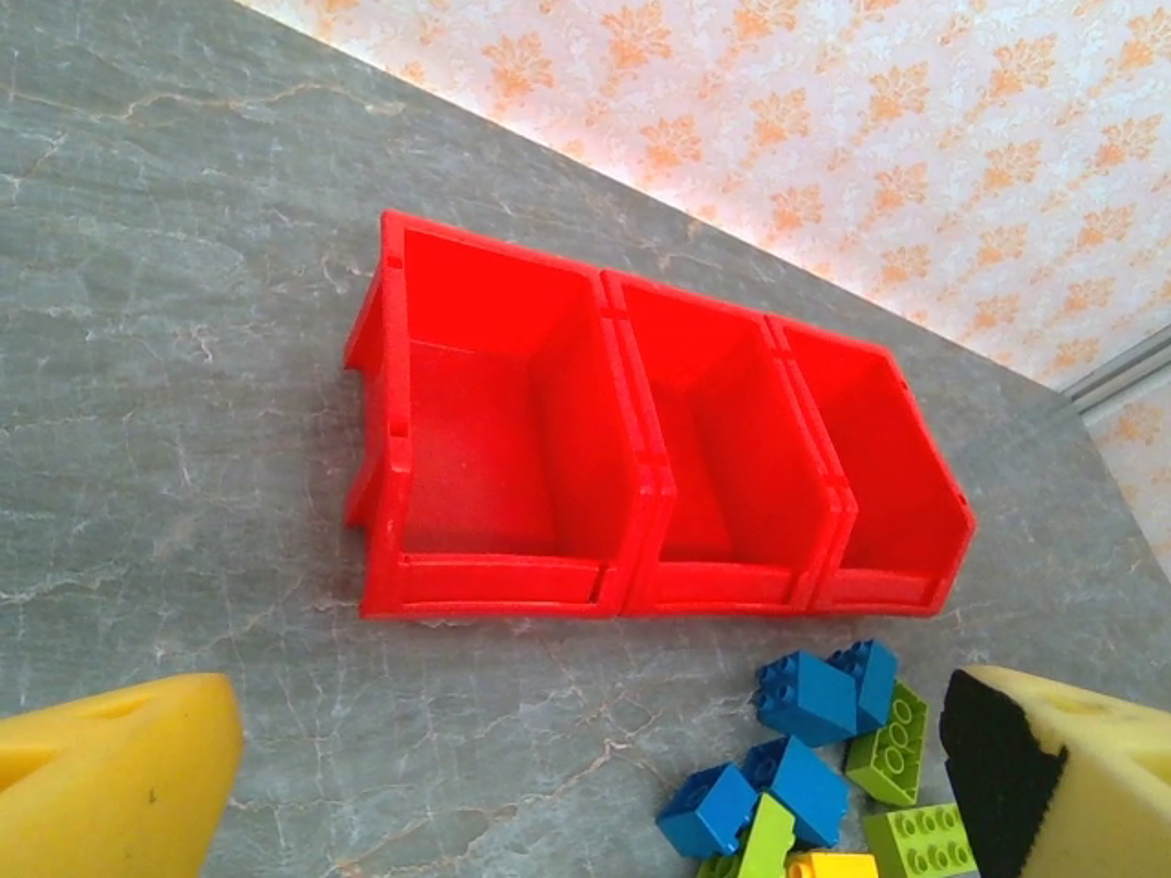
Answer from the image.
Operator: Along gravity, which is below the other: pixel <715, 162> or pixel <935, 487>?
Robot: Pixel <715, 162> is lower.
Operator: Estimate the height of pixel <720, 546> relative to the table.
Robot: It's 0.0 cm up.
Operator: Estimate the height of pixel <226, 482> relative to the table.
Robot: Its height is 0.0 cm.
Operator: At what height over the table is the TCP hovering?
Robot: The tips are 21.9 cm up.
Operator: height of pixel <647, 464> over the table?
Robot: It's 8.0 cm up.
